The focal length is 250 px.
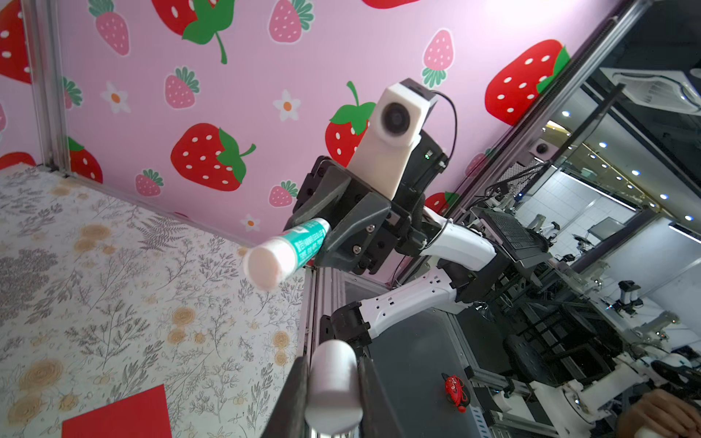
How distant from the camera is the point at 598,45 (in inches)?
19.92

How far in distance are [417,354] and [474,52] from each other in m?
0.709

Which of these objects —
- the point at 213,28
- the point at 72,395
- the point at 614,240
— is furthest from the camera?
the point at 614,240

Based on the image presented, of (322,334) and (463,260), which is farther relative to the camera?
(322,334)

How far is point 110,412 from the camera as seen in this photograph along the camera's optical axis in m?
0.341

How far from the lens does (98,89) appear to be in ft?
1.778

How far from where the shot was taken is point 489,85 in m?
0.554

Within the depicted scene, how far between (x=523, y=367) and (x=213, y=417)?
1436 millimetres

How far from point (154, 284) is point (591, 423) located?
47.19 inches

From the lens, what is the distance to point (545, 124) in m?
0.584

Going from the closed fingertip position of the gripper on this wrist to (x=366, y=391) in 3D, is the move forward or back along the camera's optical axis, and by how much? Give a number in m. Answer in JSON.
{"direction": "back", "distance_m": 0.025}

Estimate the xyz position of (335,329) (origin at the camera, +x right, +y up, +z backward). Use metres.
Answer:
(-0.014, -0.204, -0.526)

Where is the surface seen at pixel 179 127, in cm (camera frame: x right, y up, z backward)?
(-38.7, 22.3, -58.5)

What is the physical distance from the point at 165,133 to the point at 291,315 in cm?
51.1

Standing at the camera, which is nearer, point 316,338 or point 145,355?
point 145,355

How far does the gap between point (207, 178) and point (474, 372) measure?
0.925 m

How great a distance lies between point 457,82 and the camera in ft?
1.795

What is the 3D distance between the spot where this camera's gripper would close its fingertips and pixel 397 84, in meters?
0.175

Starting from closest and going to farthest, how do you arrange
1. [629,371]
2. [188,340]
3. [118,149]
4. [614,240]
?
1. [188,340]
2. [118,149]
3. [629,371]
4. [614,240]

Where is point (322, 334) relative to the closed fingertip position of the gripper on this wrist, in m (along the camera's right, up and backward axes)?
(-0.047, -0.190, -0.490)

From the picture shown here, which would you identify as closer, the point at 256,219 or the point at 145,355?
the point at 145,355

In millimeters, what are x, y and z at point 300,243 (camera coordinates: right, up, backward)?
(-21, -8, -127)

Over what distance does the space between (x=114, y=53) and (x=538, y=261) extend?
3.712 ft

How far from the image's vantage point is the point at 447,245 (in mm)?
395

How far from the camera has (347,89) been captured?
54.8 cm

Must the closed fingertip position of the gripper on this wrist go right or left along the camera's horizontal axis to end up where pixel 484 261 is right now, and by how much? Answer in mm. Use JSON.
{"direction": "right", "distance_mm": 272}

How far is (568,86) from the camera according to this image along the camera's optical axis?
0.542 metres
